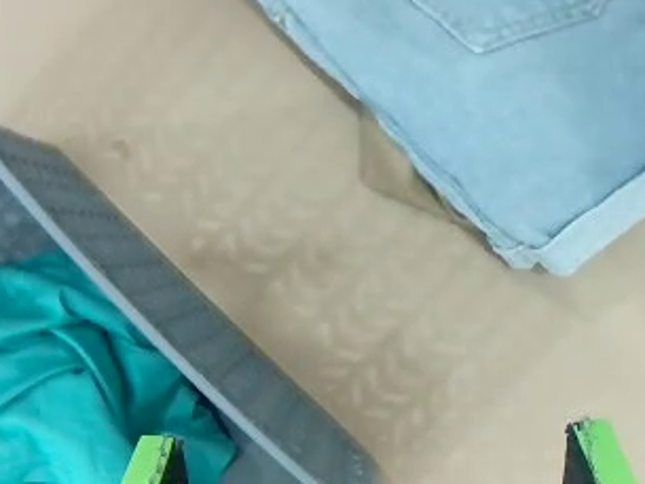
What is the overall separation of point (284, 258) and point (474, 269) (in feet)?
0.339

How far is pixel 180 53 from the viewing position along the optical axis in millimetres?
410

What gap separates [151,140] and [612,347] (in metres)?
0.284

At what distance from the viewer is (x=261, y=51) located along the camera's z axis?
407 millimetres

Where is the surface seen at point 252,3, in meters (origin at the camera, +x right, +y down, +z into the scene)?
(-0.039, -0.130, 0.405)

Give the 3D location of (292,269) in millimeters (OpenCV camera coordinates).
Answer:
(-16, 15, 417)

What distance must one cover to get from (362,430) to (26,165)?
0.228 m

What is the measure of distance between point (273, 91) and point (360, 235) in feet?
0.298

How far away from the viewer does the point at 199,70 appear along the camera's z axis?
1.347 ft

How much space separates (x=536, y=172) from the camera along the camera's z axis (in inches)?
14.33

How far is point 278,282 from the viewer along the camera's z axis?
0.418 meters

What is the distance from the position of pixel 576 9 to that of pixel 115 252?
0.248 m

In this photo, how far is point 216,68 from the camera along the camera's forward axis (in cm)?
41.0

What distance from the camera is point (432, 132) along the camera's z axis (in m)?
0.365

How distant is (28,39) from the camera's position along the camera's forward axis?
0.412 metres

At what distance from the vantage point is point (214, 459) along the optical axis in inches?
16.14

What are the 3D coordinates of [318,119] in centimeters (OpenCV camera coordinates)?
(-0.2, -6.6, 41.0)

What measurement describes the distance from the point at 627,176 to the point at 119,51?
28.1cm
